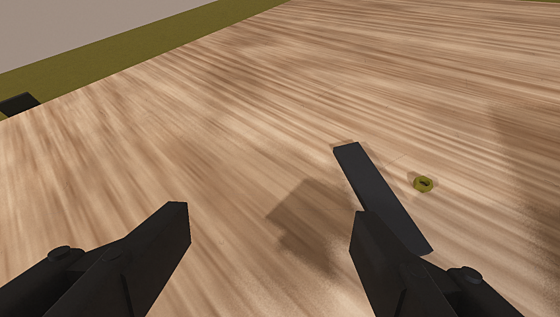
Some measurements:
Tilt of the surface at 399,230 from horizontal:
0 deg
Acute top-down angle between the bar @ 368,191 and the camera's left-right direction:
77 deg
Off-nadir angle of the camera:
41 deg
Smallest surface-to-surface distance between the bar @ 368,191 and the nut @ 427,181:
1.8 cm
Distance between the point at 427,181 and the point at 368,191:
4.1 cm
